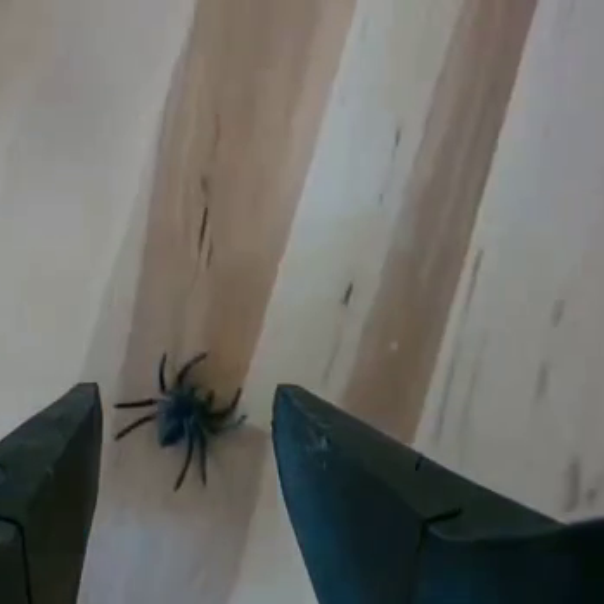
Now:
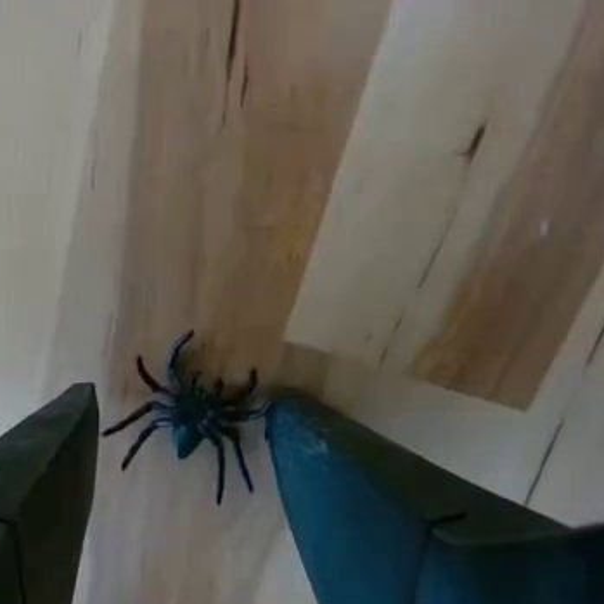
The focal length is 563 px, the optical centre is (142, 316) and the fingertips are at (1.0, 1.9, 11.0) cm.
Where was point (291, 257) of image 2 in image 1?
[239, 361]
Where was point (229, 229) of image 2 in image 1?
[199, 339]
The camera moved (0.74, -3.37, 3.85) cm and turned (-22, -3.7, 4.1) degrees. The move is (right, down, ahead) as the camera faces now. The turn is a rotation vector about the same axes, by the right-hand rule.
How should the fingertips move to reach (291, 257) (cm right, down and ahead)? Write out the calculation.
Same point in image 1: (239, 361)
Lens distortion: small
With the camera's turn undone = (239, 361) rotated by (22, 3.7, -4.1) degrees = (278, 129)
Parallax in y = 129 - 257 = -128 px
Pixels from centre = 129 - 316 = -187 px
Depth = (focal length * move down - pixels from centre * move ahead) / parallax = (563 * (-3.37) - (-187) * 3.85) / (-128) = (-1897.31 - (-719.95)) / (-128) = -1177.36 / (-128) = 9.2 cm
Right of the camera = (x - centre x) * depth / focal length = (291 - 142) * 9.2 / 563 = 2.4 cm
Down from the camera = (y - centre y) * depth / focal length = (257 - 316) * 9.2 / 563 = -1.0 cm
Offset = (right, down, depth) - fingertips = (2.4, -1.0, 9.2) - (1.0, 1.9, 11.0) = (1.4, -2.9, -1.8) cm
Would closing now pinch that exact spot? no
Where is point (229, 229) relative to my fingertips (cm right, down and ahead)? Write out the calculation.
Same point in image 1: (199, 339)
Lens distortion: small
With the camera's turn undone = (199, 339) rotated by (22, 3.7, -4.1) degrees = (235, 108)
Parallax in y = 108 - 229 = -121 px
Pixels from centre = 108 - 316 = -208 px
Depth = (focal length * move down - pixels from centre * move ahead) / parallax = (563 * (-3.37) - (-208) * 3.85) / (-121) = (-1897.31 - (-800.8)) / (-121) = -1096.51 / (-121) = 9.1 cm
Right of the camera = (x - centre x) * depth / focal length = (229 - 142) * 9.1 / 563 = 1.4 cm
Down from the camera = (y - centre y) * depth / focal length = (229 - 316) * 9.1 / 563 = -1.4 cm
Offset = (right, down, depth) - fingertips = (1.4, -1.4, 9.1) - (1.0, 1.9, 11.0) = (0.4, -3.3, -1.9) cm
Would closing now pinch that exact spot? no
